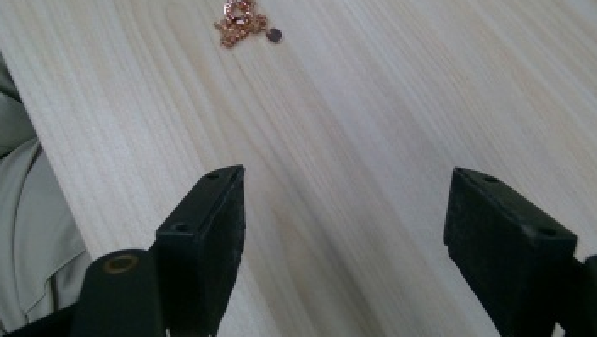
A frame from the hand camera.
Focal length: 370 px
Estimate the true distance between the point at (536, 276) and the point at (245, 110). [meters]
Approx. 0.115 metres.
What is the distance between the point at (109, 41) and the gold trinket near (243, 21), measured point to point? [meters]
Approx. 0.057 metres.
